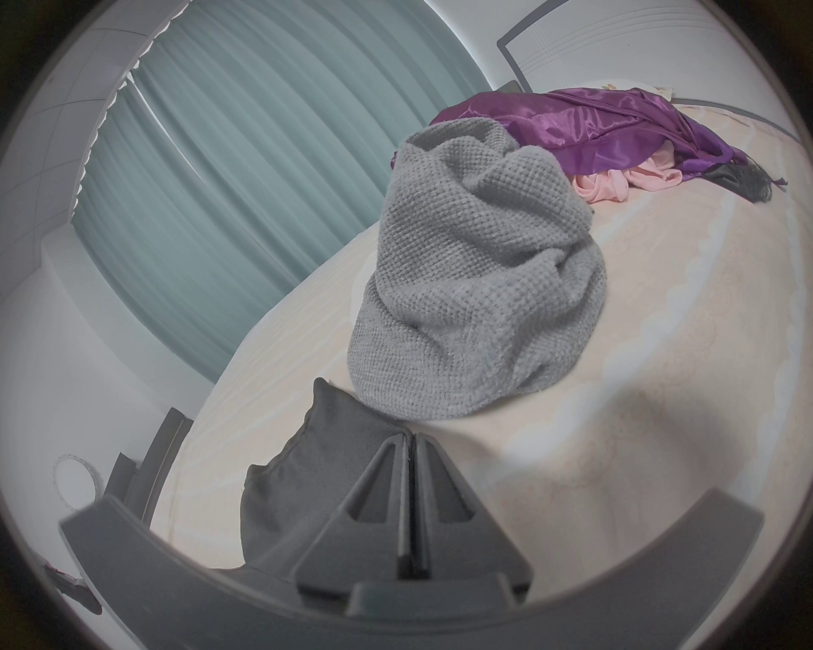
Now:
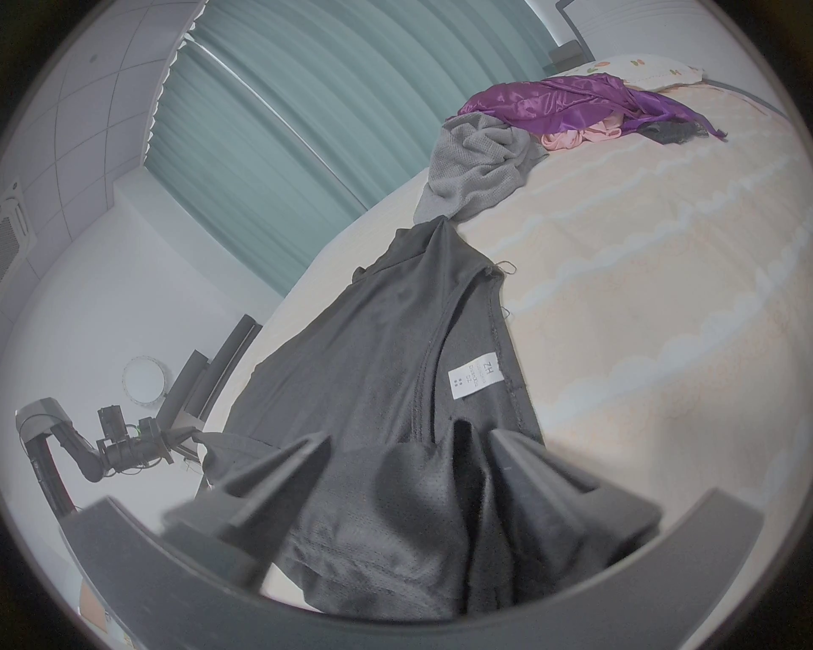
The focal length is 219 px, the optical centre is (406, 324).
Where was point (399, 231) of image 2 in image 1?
[323, 389]
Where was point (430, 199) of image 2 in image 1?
[383, 330]
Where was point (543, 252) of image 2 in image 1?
out of view
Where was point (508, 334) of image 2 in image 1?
out of view
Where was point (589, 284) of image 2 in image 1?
out of view
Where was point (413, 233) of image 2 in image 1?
[358, 448]
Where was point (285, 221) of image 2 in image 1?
[207, 299]
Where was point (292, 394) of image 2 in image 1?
out of view
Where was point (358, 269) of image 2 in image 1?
[257, 475]
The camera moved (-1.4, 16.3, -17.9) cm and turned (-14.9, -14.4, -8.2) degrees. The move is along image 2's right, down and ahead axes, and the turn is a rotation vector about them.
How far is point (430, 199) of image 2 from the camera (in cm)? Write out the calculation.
In image 1: (383, 330)
Lens distortion: too large to triangulate
Depth by eye ≈ 30.7 cm
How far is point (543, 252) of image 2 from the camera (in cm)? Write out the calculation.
In image 1: out of view, so can't triangulate
Depth by eye ≈ 15.0 cm
